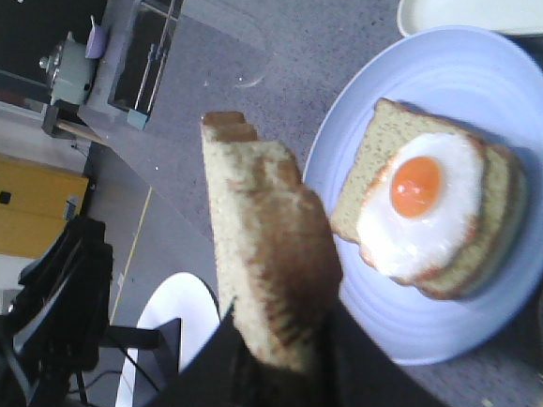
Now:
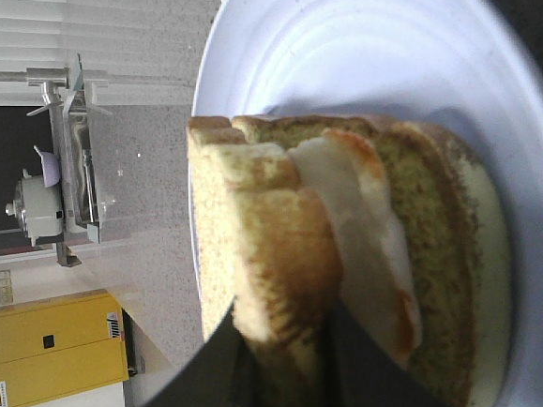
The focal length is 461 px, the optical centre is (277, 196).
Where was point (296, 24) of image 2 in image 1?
[451, 63]
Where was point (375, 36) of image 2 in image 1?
[500, 95]
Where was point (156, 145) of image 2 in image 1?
[267, 80]
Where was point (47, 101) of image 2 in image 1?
out of view
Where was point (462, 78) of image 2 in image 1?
[539, 138]
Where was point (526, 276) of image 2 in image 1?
[527, 237]
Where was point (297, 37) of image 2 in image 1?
[447, 70]
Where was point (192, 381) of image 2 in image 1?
on the gripper
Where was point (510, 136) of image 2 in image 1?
out of view
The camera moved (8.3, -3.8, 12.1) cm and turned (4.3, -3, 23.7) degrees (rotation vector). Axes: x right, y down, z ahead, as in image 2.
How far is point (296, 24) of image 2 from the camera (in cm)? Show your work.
Same point in image 1: (451, 63)
Lens distortion: small
Corrected for the turn = (451, 63) rotated by (-4.3, 3, -23.7) degrees = (413, 34)
Disparity in x = 413 - 296 = 117 px
Pixels from centre = 413 - 277 = 136 px
Depth = (focal length · move right - pixels from centre · move ahead) / disparity = (461 · 8.3 - 136 · 12.1) / 117 = (3826.3 - 1645.6) / 117 = 2180.7 / 117 = 18.6 cm
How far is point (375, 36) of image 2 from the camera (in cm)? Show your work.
Same point in image 1: (500, 95)
Lens distortion: small
Corrected for the turn = (500, 95) rotated by (-4.3, 3, -23.7) degrees = (472, 42)
Disparity in x = 472 - 375 = 97 px
Pixels from centre = 472 - 277 = 195 px
Depth = (focal length · move right - pixels from centre · move ahead) / disparity = (461 · 8.3 - 195 · 12.1) / 97 = (3826.3 - 2359.5) / 97 = 1466.8 / 97 = 15.1 cm
